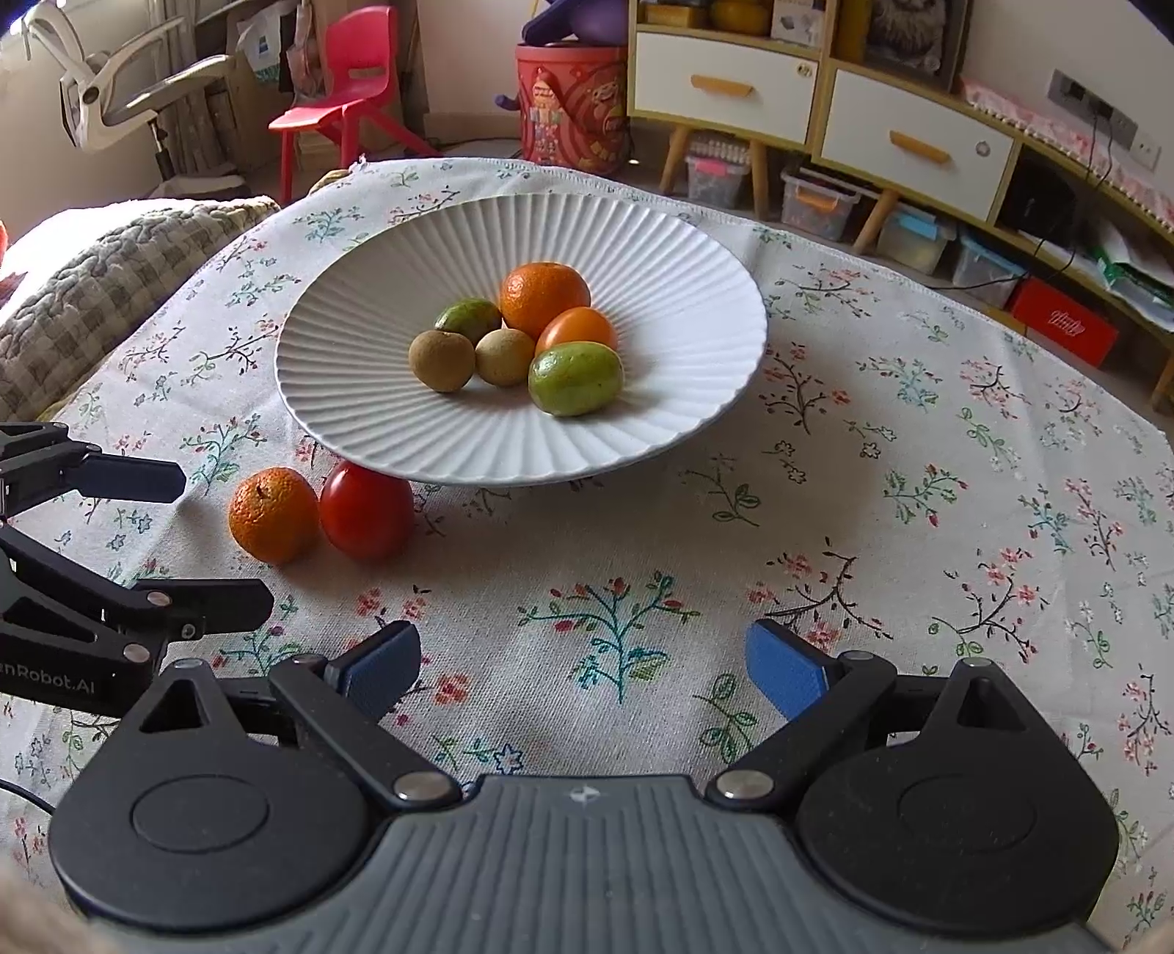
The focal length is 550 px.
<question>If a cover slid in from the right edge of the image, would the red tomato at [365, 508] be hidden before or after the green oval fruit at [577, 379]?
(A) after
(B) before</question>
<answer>(A) after</answer>
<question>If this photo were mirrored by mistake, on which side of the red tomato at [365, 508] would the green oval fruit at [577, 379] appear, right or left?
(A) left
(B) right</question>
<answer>(A) left</answer>
